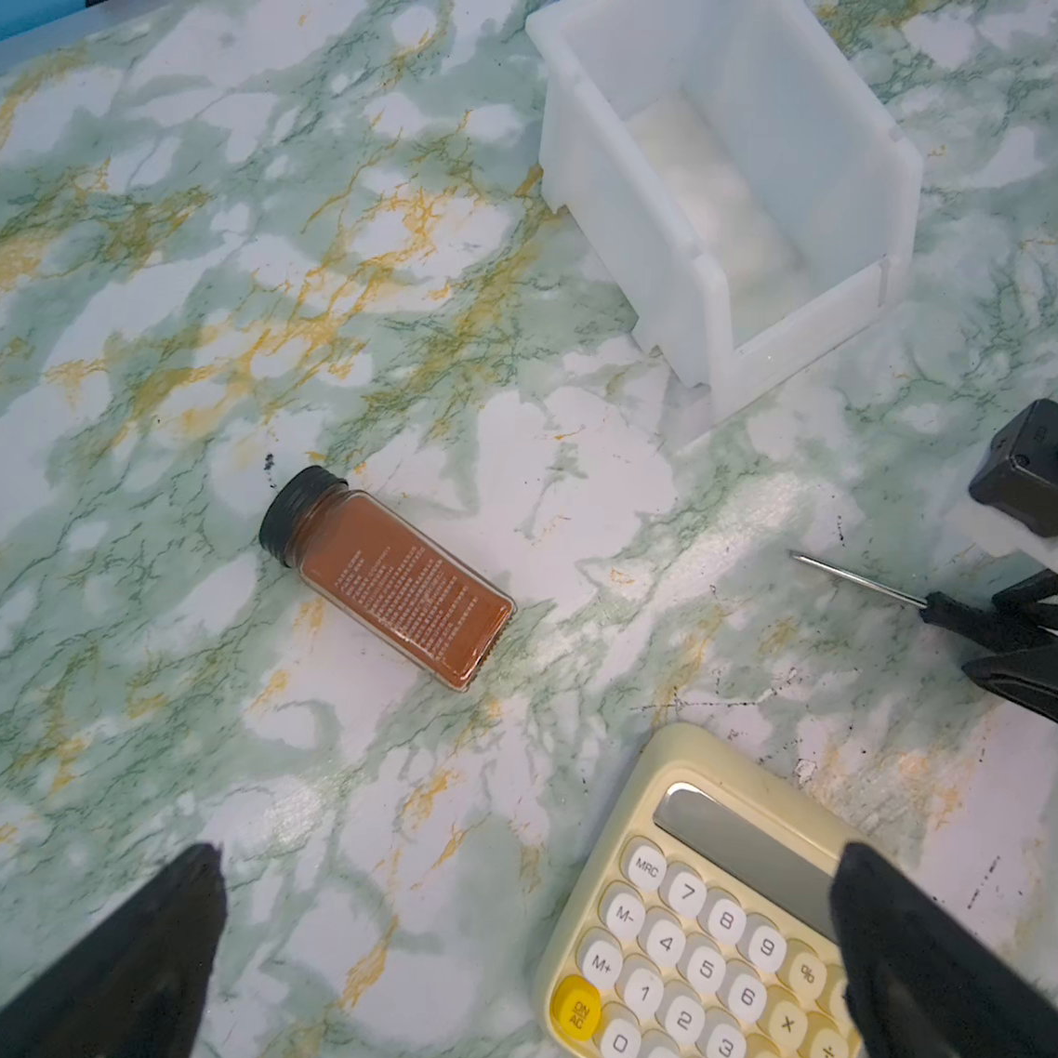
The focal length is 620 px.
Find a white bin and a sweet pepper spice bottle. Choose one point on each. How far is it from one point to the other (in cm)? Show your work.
White bin: at (730, 165), depth ≈ 35.6 cm
Sweet pepper spice bottle: at (333, 532), depth ≈ 25.3 cm
Offset in the image plane ≈ 27.4 cm
Depth offset = 35.6 − 25.3 = 10.3 cm
Total distance = √(offset in the image plane² + depth offset²) = √(27.4² + 10.3²) = 29.3 cm
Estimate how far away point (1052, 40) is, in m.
0.403
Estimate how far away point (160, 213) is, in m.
0.321
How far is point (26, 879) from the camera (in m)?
0.257
